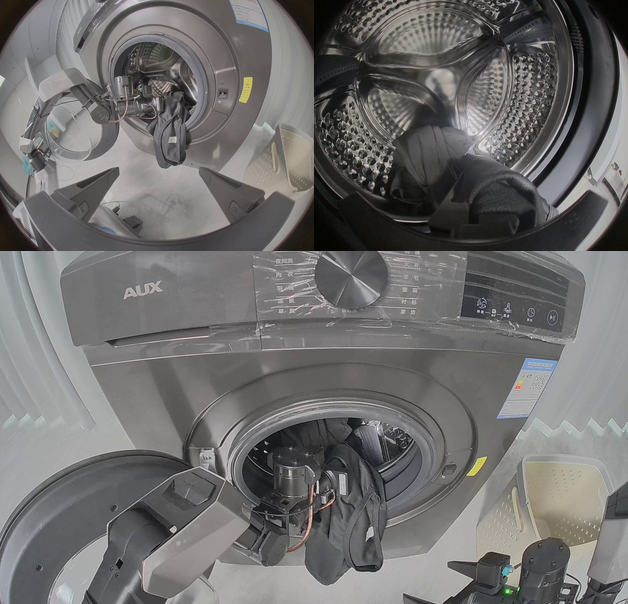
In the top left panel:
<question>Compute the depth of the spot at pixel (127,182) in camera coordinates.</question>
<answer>The camera sees the spot at pixel (127,182) at a depth of 506 millimetres.</answer>
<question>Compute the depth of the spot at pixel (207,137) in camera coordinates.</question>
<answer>The camera sees the spot at pixel (207,137) at a depth of 247 millimetres.</answer>
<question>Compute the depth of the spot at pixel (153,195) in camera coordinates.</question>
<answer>The camera sees the spot at pixel (153,195) at a depth of 411 millimetres.</answer>
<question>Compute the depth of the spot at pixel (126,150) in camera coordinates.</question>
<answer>The camera sees the spot at pixel (126,150) at a depth of 727 millimetres.</answer>
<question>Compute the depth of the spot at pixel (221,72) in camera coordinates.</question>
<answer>The camera sees the spot at pixel (221,72) at a depth of 120 millimetres.</answer>
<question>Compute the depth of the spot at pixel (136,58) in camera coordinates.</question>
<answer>The camera sees the spot at pixel (136,58) at a depth of 434 millimetres.</answer>
